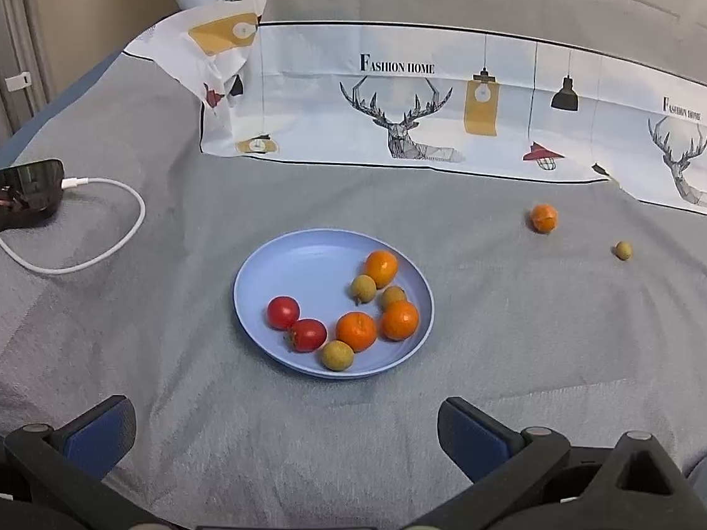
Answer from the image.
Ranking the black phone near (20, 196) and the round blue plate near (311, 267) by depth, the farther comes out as the round blue plate.
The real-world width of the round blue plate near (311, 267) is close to 196 millimeters.
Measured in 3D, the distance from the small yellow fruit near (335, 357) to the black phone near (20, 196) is 297 millimeters.
